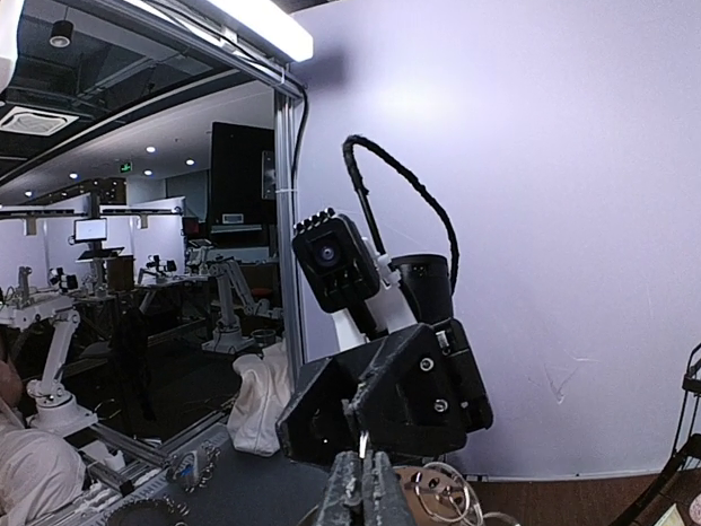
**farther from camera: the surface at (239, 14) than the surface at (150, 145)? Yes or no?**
No

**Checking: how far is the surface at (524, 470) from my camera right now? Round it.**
Around 62 centimetres

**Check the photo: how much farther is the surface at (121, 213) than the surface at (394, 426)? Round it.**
Around 330 centimetres

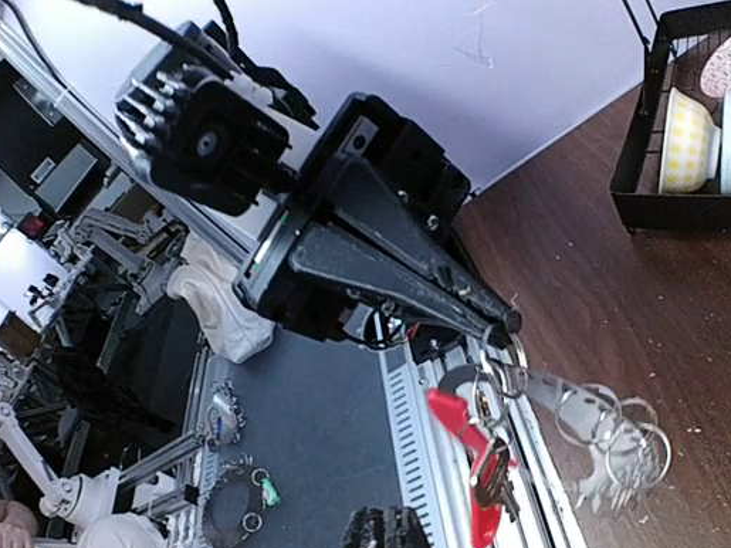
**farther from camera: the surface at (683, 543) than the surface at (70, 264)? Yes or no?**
No

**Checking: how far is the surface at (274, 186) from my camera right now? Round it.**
Around 18 centimetres

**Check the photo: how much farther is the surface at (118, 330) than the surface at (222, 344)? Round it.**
Around 302 centimetres

